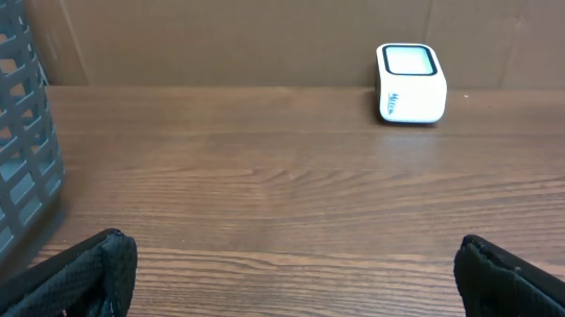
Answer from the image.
| fingertips to the basket @ (9, 156) along approach axis | 0.149 meters |
| the basket @ (9, 156) lateral position vs fingertips | 0.215 meters left |
